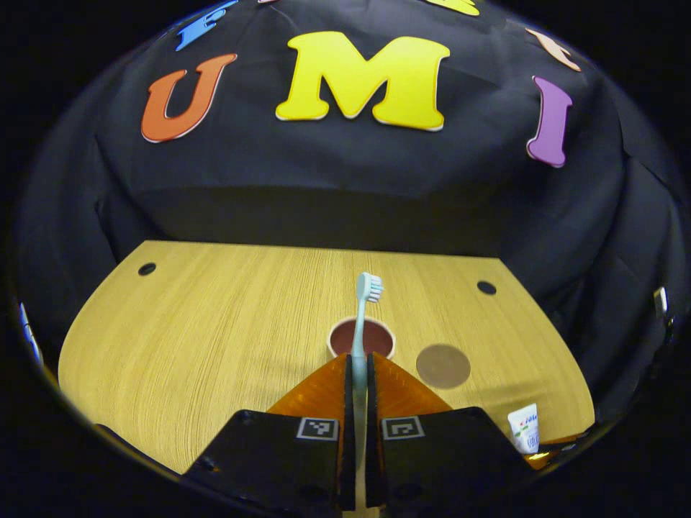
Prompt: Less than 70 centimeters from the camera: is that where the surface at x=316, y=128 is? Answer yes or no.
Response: Yes.

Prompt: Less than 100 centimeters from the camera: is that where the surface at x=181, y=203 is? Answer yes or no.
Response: Yes.

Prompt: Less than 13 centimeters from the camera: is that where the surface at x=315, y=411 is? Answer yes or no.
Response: Yes.

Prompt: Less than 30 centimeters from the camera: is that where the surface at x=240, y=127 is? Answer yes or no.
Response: No.

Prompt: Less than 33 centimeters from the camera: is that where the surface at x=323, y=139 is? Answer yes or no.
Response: No.

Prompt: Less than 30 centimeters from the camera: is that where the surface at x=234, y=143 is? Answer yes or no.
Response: No.

